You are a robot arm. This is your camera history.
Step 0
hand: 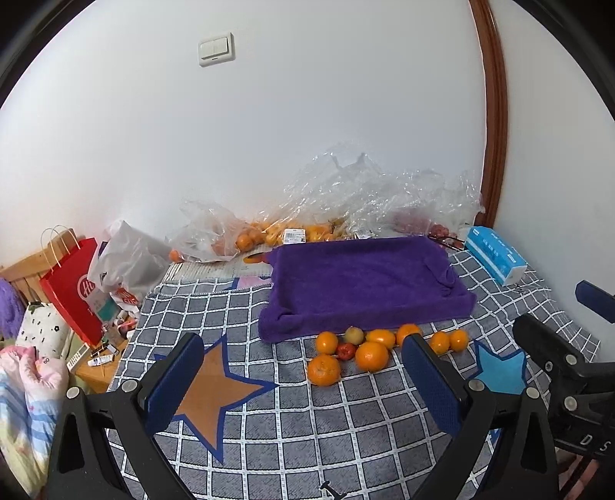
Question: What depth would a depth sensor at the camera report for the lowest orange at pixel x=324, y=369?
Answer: approximately 26.7 cm

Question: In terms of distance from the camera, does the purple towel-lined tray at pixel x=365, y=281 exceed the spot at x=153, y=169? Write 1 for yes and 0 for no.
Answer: 0

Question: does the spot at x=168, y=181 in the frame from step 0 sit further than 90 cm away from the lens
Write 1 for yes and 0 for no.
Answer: 0

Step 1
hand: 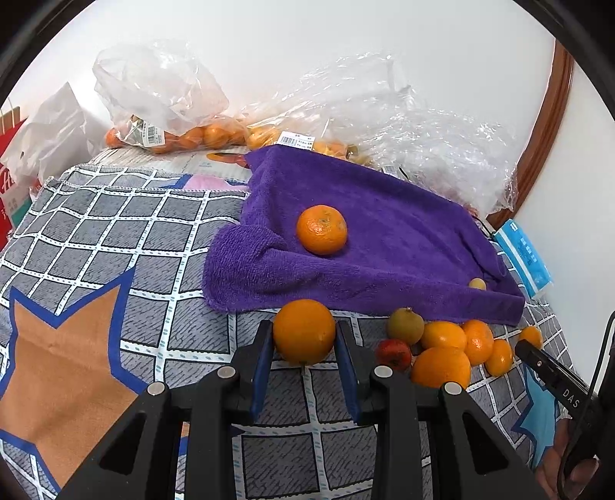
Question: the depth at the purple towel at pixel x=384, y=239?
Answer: approximately 24.3 cm

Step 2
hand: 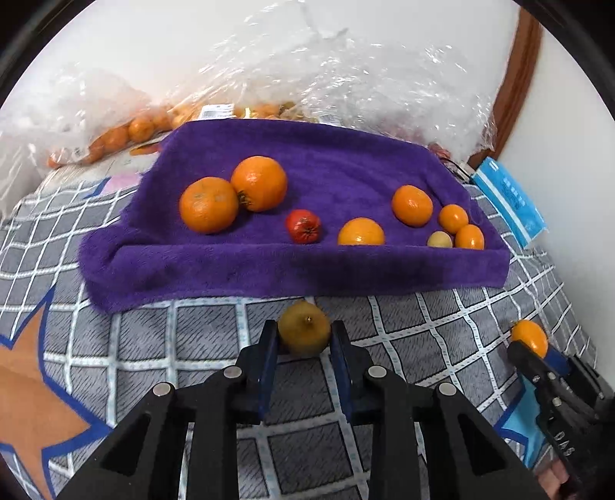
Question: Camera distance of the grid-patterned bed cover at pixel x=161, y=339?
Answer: approximately 11.0 cm

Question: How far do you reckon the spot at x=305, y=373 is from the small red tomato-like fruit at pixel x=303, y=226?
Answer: approximately 9.2 cm

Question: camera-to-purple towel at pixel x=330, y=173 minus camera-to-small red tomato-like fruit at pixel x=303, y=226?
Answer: approximately 8.3 cm

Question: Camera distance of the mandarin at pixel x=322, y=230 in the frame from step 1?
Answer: approximately 17.6 cm

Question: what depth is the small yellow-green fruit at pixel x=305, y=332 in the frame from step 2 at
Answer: approximately 10.9 cm

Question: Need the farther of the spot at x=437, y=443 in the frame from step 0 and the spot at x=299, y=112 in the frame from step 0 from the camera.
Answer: the spot at x=299, y=112 in the frame from step 0

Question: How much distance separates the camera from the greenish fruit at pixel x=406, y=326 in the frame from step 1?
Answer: approximately 14.6 cm

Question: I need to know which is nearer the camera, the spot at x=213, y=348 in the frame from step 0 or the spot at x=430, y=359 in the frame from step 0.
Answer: the spot at x=430, y=359 in the frame from step 0

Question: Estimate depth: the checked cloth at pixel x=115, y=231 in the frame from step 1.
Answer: approximately 15.3 cm

